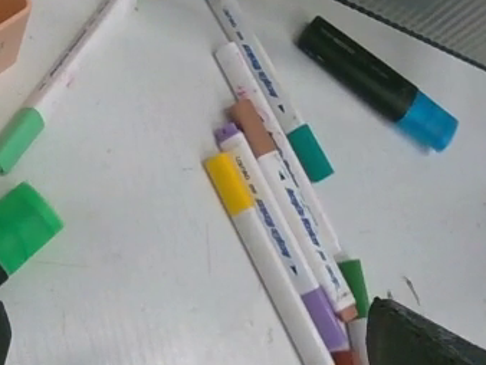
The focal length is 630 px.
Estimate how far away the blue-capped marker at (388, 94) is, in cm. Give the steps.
True span ~ 10.6 cm
Opposite edges: (305, 29), (450, 142)
Span in the image = sqrt((450 - 305)**2 + (142 - 29)**2) = 184 px
Depth = focal length * true span / span in the image = 630 * 10.6 / 184 = 36.3 cm
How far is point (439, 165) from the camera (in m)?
0.374
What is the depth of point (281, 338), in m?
0.303
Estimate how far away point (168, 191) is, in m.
0.301
